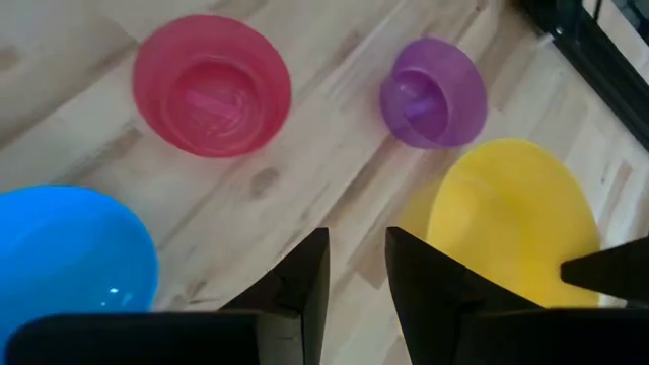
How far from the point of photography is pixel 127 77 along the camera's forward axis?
0.902ft

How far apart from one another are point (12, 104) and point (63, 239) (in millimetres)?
109

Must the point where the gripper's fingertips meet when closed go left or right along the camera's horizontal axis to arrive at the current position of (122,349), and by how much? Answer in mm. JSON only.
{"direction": "left", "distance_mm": 33}

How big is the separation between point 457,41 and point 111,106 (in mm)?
390

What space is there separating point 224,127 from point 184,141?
0.037 meters

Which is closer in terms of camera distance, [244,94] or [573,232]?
[573,232]

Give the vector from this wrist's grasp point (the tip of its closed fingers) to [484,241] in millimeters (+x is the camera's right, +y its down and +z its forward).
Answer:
(84, 17, 94)

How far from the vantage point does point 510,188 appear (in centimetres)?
19.9

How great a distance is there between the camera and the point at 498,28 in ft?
1.466

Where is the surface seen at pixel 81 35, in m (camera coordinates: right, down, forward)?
(-0.206, -0.123, 0.268)

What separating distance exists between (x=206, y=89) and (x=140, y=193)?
0.105 m

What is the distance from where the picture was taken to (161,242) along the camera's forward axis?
0.264 m

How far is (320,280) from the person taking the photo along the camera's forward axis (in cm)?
7.8

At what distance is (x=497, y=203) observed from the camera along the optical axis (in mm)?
203

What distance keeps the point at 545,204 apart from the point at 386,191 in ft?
0.536

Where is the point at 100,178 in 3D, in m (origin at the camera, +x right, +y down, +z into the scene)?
(-0.182, -0.005, 0.257)

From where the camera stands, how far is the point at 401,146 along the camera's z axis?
359 millimetres

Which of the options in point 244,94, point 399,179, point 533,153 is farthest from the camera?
point 399,179

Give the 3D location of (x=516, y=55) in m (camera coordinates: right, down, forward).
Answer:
(0.254, -0.179, 0.450)

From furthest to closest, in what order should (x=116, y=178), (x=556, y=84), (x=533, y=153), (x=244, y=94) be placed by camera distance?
(x=556, y=84), (x=244, y=94), (x=116, y=178), (x=533, y=153)

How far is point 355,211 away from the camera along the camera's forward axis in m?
0.328

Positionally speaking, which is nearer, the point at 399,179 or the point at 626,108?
the point at 399,179

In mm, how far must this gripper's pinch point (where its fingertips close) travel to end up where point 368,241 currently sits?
223

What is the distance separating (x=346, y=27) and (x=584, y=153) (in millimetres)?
382

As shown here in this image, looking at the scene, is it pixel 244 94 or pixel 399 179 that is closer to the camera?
pixel 244 94

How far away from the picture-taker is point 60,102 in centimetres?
25.5

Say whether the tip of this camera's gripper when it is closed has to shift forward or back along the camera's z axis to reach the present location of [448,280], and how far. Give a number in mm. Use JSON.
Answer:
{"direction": "back", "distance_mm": 40}
